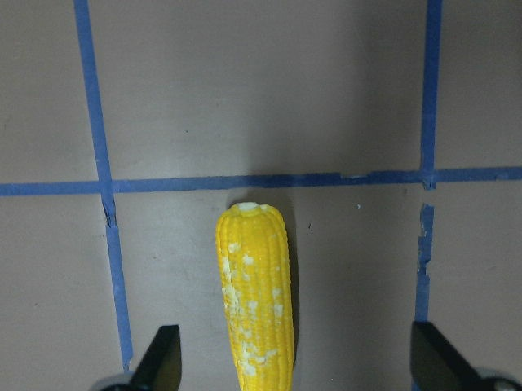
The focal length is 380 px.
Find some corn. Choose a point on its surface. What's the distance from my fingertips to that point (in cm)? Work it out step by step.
Where the fingertips would meet: at (292, 332), depth ~ 16.0 cm
Corn: at (250, 232), depth ~ 24.6 cm
Ahead = object depth - fingertip depth = 24.6 - 16.0 = 8.6 cm
Right of the fingertips ~ -2.1 cm
Down from the fingertips ~ -3.4 cm
Straight-line distance = sqrt(ahead**2 + right**2 + down**2) = sqrt(8.6**2 + (-2.1)**2 + (-3.4)**2) = 9.5 cm
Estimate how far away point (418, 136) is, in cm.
26.8
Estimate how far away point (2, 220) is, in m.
0.295
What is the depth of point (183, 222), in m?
0.290
